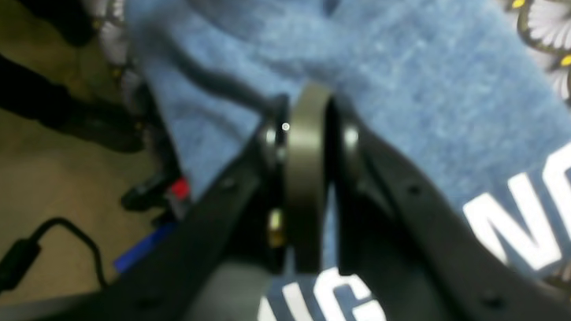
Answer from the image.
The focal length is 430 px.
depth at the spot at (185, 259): 7 centimetres
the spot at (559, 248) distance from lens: 14 centimetres
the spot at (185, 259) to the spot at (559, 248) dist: 13 centimetres
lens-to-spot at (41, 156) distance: 136 centimetres
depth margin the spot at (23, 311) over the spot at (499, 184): 12 centimetres
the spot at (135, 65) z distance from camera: 28 centimetres
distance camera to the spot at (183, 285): 6 centimetres
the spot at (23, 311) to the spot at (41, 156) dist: 125 centimetres
